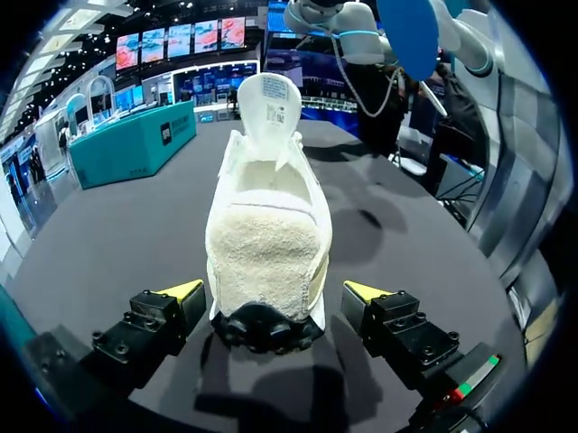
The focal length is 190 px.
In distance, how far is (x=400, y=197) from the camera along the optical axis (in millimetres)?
309

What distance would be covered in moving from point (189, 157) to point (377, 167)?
0.471 metres

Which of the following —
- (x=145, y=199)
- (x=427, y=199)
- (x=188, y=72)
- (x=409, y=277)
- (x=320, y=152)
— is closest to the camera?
(x=409, y=277)

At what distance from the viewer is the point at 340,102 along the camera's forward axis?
2.135 meters

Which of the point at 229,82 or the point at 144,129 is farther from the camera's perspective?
the point at 229,82

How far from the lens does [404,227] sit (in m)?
0.239

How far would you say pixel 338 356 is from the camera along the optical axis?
0.114 metres

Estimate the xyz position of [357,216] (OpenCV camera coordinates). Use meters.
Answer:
(0.105, 0.000, 0.257)

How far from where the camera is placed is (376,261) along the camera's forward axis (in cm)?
19.2

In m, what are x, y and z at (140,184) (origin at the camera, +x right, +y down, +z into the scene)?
(-0.304, -0.068, 0.321)

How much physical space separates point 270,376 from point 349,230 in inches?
7.41

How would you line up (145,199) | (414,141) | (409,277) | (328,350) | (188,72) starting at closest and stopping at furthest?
(328,350)
(409,277)
(145,199)
(414,141)
(188,72)

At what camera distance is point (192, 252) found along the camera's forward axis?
0.195m

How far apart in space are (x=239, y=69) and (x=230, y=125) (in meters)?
4.800

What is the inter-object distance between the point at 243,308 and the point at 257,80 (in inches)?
7.48

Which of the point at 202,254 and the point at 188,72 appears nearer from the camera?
the point at 202,254

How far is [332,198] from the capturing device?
29.1 cm

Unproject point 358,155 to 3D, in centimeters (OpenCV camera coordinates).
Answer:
(20.3, -16.4, 47.2)

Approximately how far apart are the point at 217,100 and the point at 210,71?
3.020 feet

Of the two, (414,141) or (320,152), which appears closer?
(320,152)

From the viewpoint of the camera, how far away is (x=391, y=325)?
0.183 feet

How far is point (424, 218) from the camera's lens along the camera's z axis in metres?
0.258

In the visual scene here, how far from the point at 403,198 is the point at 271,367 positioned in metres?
0.334
